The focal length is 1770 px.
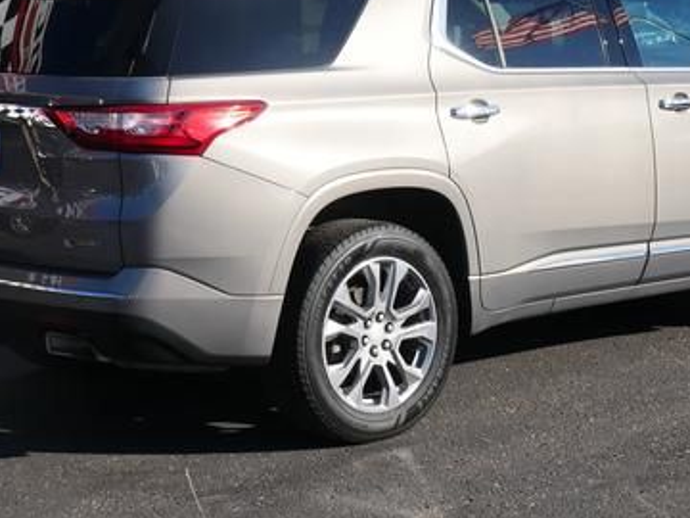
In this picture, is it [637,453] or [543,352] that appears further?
[543,352]

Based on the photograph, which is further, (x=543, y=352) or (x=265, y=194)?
(x=543, y=352)

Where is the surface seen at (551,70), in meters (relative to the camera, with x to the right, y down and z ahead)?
(0.80, -0.73, 6.79)

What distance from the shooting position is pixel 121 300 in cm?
576

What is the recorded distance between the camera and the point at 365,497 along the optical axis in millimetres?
5679

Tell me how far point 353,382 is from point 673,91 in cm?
192

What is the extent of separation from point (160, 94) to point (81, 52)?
39 centimetres

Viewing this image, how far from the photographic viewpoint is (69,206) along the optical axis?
19.1 ft

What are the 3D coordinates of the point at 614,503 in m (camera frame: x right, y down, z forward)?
(0.84, 0.77, 5.53)

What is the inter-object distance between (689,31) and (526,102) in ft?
3.49

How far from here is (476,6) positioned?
21.8ft

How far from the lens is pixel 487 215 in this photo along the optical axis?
6.53 meters

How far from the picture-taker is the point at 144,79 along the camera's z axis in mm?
5775

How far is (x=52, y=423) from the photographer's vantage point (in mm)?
6722

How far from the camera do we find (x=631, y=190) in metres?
6.95

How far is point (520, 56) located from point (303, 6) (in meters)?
0.97

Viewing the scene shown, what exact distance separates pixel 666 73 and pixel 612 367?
1223 millimetres

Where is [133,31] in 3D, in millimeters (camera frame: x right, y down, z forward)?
(-704, -755, 5890)

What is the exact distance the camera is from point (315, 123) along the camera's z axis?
602 centimetres

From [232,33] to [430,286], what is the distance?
117 cm
